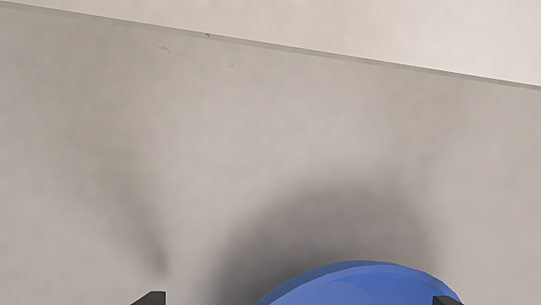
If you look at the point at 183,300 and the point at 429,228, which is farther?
the point at 429,228

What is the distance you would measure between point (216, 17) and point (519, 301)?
0.718 m

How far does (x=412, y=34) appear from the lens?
0.901 metres

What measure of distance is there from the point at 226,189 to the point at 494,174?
0.409 ft

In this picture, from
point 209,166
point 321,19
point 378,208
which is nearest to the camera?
point 209,166

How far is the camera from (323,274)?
129mm

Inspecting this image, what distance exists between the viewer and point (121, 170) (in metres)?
0.133

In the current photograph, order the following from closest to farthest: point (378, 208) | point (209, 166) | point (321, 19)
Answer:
point (209, 166) < point (378, 208) < point (321, 19)

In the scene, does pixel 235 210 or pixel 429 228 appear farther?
pixel 429 228

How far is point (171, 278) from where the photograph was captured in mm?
151

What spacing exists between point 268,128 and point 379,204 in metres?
0.062

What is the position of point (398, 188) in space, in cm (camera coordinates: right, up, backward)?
(5.5, -1.6, -16.5)

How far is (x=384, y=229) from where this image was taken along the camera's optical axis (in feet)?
0.557

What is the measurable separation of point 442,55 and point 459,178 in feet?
2.864

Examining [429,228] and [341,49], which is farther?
[341,49]

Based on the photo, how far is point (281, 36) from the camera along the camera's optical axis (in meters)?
0.826

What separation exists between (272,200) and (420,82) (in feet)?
0.247

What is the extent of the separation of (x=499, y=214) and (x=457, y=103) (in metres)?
0.065

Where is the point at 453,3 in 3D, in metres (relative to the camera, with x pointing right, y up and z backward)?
(0.433, 0.351, -0.904)

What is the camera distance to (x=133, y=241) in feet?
0.466

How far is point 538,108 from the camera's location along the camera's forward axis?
17.1 centimetres

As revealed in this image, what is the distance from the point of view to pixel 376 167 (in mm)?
159

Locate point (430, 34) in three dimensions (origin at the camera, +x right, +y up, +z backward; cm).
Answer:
(38.3, 28.2, -91.2)
